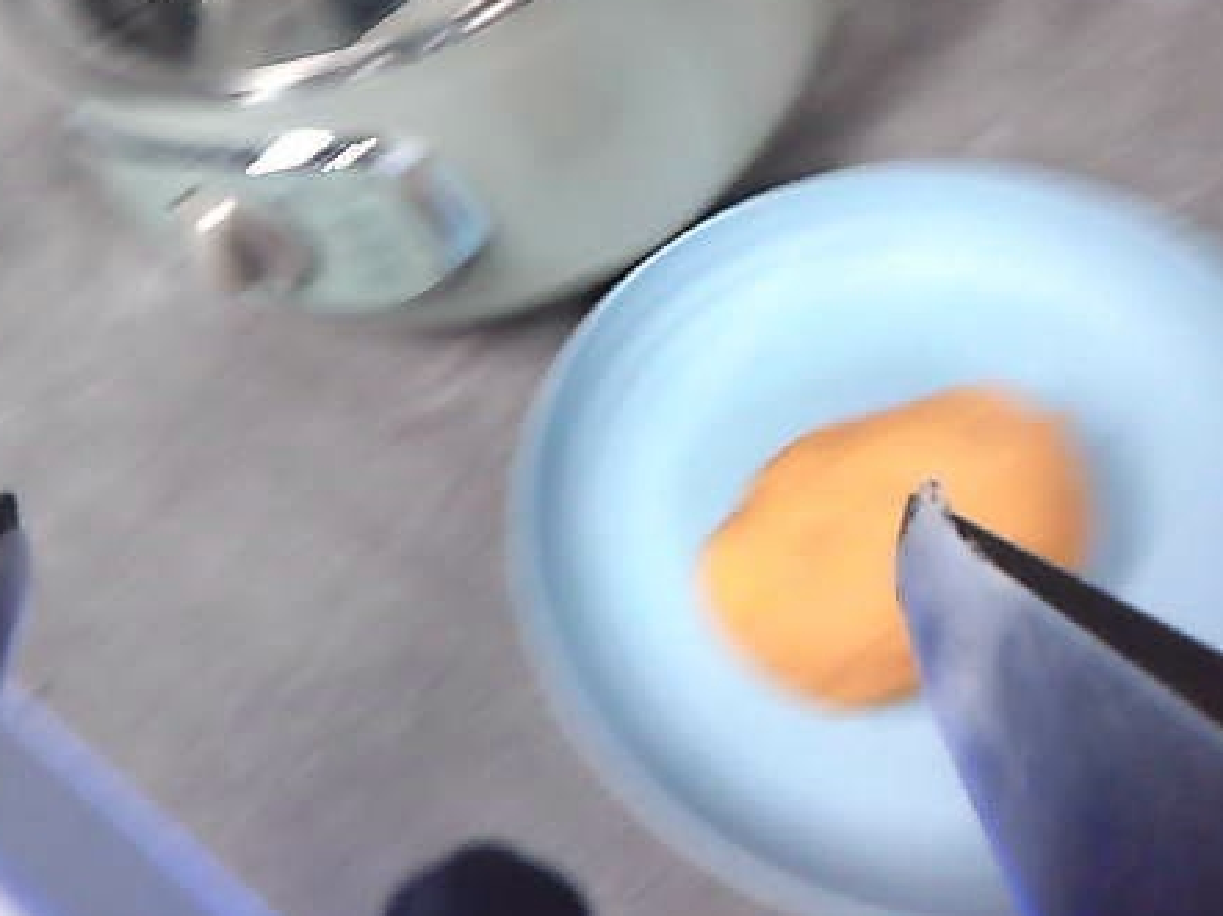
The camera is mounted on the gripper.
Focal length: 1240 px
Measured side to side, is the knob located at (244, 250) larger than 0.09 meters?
no
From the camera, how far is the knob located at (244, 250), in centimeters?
34.3 centimeters
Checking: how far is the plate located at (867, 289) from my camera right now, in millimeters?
364 millimeters
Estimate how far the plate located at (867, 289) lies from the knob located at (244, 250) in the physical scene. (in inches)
7.1 inches
